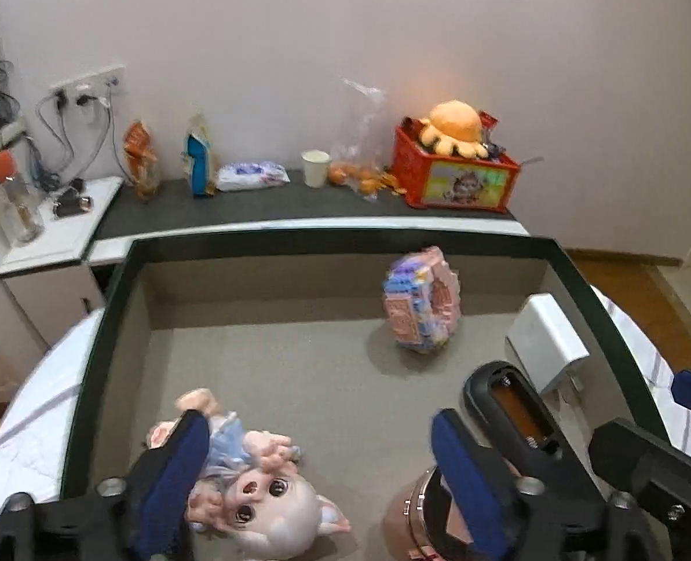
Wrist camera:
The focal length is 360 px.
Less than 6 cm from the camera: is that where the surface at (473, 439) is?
no
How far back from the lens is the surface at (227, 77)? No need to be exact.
That's 81 cm.
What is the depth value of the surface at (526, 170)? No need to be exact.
About 118 cm from the camera.
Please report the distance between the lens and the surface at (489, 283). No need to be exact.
Its depth is about 24 cm.
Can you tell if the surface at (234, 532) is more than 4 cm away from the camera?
yes
